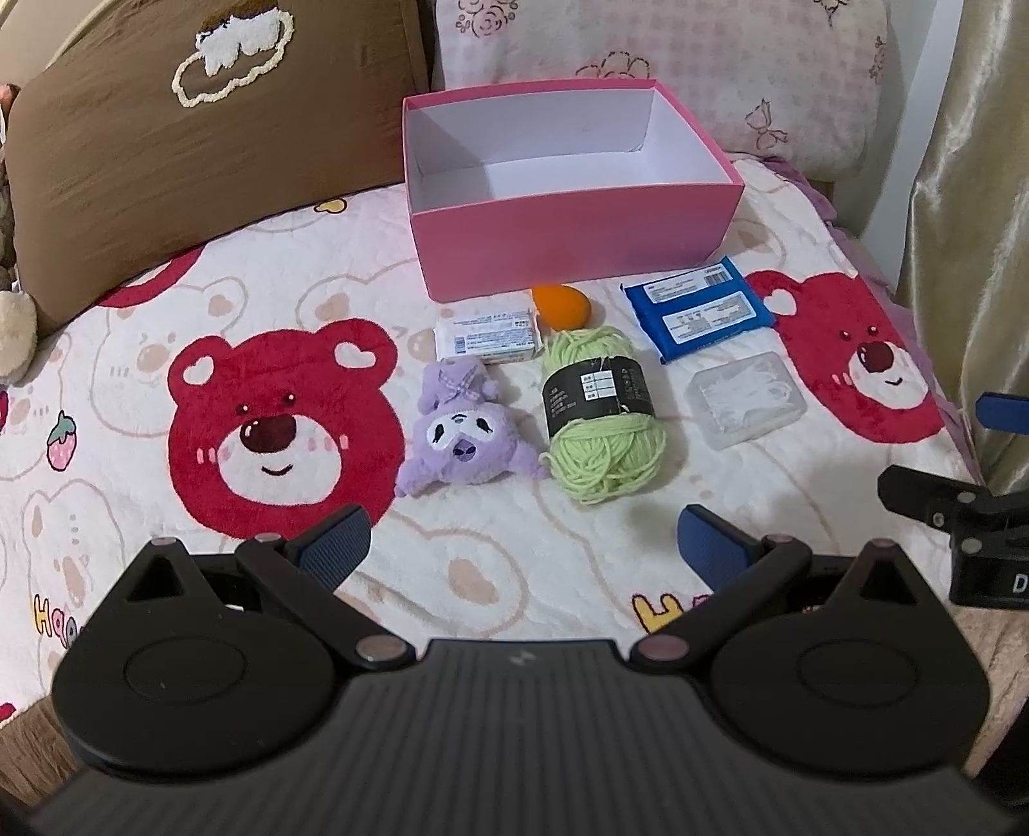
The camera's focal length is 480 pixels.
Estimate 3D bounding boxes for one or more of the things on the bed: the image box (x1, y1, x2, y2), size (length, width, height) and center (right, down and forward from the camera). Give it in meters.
- purple plush toy: [396, 358, 549, 497]; [0.101, 0.093, 0.028]; [-0.036, 0.005, 0.346] m
- clear plastic box: [686, 352, 807, 450]; [0.099, 0.062, 0.020]; [0.187, -0.012, 0.352] m

